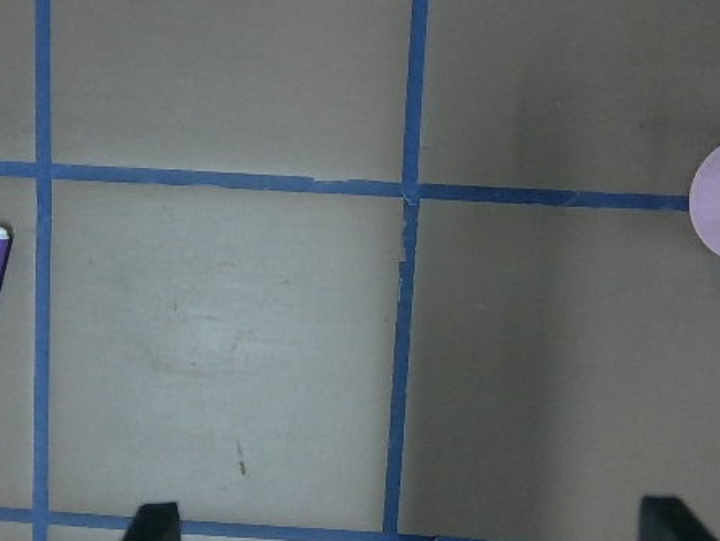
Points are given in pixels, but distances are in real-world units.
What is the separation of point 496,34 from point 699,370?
10.10 inches

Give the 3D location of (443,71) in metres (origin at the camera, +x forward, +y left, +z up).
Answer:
(0.474, -0.053, 0.126)

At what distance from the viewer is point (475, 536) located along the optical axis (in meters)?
0.517

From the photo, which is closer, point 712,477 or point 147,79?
point 147,79

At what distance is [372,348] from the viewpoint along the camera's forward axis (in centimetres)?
49.9

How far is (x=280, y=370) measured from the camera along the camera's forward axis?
502mm

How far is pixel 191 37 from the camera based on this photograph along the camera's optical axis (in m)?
0.472

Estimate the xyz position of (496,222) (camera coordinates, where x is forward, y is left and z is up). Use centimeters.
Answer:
(48.7, -8.8, 3.2)

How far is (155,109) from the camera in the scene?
479mm

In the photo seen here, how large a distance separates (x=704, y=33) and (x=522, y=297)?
0.201m

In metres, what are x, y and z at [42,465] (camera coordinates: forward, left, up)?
(0.515, 0.218, -0.134)

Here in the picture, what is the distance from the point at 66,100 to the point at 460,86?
0.834ft

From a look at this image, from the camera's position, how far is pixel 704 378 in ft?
1.639

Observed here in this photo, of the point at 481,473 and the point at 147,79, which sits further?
the point at 481,473

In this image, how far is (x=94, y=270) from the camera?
494 mm

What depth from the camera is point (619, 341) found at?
49.7cm

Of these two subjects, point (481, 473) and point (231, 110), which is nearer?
point (231, 110)

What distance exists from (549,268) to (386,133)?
5.43 inches

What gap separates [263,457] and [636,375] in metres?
0.255

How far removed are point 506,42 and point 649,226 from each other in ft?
0.493

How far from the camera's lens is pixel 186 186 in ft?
1.594
